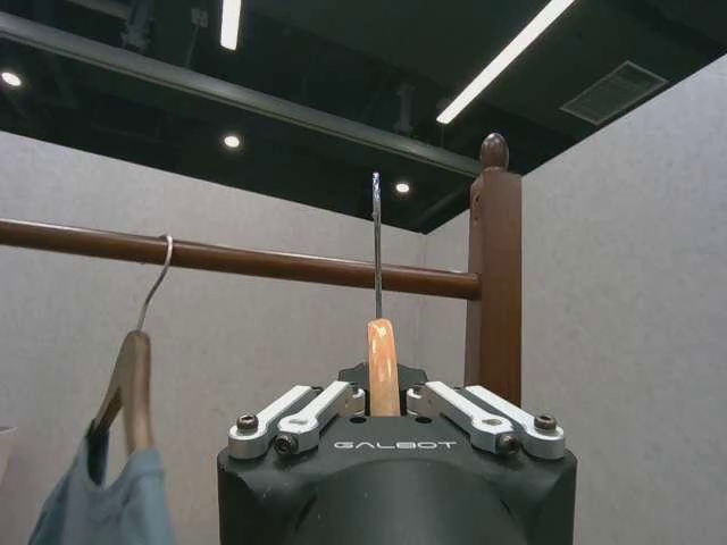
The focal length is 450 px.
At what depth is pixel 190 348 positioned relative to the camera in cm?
188.1

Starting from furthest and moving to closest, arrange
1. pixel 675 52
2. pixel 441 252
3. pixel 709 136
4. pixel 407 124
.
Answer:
pixel 407 124 > pixel 675 52 > pixel 441 252 > pixel 709 136

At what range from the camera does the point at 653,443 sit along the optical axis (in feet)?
3.498

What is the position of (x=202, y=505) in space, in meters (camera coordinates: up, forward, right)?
(-0.922, 1.775, -0.627)

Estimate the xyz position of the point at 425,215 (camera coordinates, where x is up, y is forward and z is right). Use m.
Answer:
(0.840, 6.115, 0.910)

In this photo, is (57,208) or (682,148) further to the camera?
(57,208)

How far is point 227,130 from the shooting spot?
5.304 metres

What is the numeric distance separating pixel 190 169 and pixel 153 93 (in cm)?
93.2

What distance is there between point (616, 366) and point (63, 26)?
4992 millimetres

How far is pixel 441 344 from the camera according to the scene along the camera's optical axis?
2023 millimetres

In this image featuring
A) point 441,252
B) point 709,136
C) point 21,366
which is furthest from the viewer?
point 441,252

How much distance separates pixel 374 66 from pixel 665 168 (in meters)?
3.471

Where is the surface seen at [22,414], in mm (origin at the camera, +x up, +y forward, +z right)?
(-512, 1629, -1242)

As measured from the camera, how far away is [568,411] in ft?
4.342

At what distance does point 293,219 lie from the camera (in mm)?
2153

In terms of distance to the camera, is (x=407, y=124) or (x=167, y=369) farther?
(x=407, y=124)

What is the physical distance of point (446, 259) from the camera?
2099 millimetres

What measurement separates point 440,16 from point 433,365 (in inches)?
92.86

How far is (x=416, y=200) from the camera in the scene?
641.2 centimetres

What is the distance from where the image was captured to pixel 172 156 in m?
5.517

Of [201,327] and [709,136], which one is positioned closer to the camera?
[709,136]

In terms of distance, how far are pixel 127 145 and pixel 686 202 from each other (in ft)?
18.826

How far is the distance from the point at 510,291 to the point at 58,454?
189.1cm
